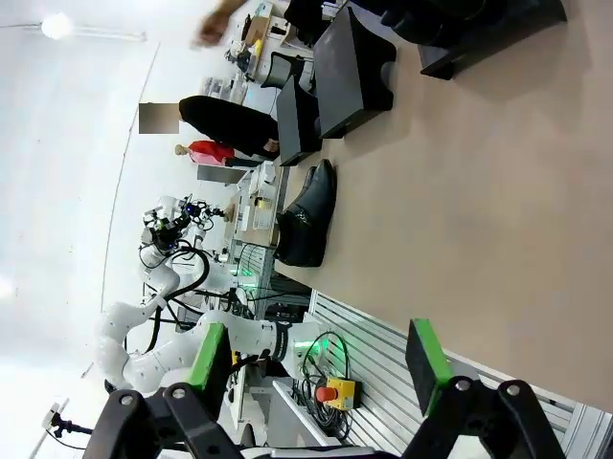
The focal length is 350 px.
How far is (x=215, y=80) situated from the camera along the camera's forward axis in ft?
16.262

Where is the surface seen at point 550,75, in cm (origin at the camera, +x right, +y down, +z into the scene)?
(26.6, -17.7, 28.5)

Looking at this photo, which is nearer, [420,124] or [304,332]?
[420,124]

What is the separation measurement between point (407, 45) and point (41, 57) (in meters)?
6.342

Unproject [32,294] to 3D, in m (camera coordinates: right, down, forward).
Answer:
(-3.966, 0.833, 3.840)

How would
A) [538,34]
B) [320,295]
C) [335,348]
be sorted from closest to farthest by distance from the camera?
[538,34] < [335,348] < [320,295]

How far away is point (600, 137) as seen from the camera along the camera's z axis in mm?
229

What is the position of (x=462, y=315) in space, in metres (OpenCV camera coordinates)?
(0.185, 0.094, 0.382)

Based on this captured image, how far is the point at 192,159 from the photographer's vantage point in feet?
15.760

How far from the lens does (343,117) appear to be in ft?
2.236

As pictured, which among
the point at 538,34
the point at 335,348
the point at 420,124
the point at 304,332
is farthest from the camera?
the point at 304,332

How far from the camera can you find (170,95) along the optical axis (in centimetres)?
489.2

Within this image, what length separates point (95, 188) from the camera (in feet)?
14.240

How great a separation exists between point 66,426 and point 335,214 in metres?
0.744

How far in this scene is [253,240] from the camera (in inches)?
92.41

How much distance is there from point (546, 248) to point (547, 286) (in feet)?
0.123

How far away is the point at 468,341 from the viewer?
0.362 metres

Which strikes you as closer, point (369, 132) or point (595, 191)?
point (595, 191)

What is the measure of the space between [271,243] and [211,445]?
1975 mm

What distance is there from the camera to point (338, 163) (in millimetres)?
838

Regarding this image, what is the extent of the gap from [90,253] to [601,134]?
520.9 cm

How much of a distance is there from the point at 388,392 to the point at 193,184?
4.668 meters

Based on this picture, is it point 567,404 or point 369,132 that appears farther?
point 369,132
